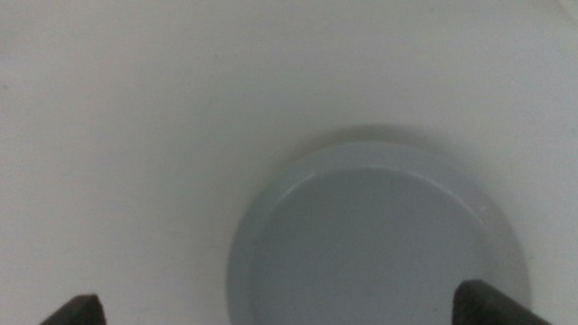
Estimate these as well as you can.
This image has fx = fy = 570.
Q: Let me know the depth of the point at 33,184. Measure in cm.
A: 38.3 cm, roughly.
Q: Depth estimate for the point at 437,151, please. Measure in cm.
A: About 39.6 cm.
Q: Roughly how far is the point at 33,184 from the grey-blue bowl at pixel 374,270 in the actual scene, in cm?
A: Estimated: 23.7 cm.
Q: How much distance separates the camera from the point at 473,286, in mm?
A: The camera is 113 mm from the point at 473,286.
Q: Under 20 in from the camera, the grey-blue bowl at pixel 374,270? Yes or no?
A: Yes.
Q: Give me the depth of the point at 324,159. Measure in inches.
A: 15.4 in.
